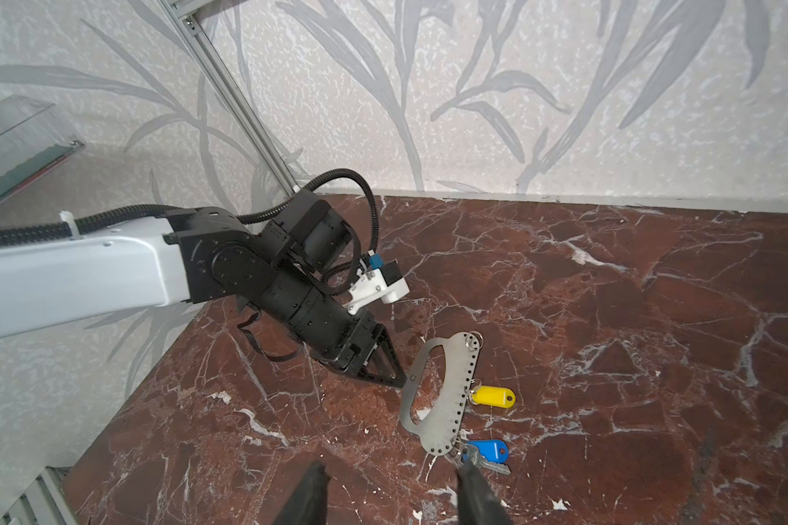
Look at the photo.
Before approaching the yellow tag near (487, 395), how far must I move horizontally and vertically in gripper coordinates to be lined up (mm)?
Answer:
right by 122 mm, then down by 189 mm
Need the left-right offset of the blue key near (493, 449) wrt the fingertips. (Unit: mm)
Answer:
right by 118 mm
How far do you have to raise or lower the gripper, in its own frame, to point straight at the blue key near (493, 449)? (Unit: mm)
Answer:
down by 215 mm
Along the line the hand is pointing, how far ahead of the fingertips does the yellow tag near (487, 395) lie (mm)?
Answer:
about 229 mm
